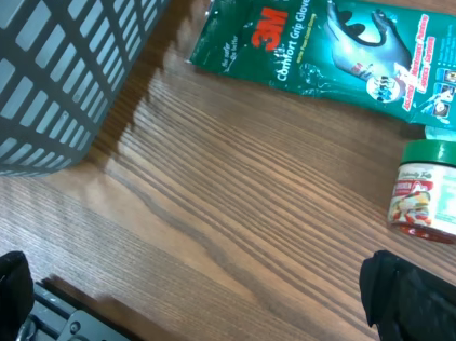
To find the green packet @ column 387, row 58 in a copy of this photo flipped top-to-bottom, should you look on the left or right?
Right
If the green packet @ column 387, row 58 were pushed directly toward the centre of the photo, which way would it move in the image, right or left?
Left
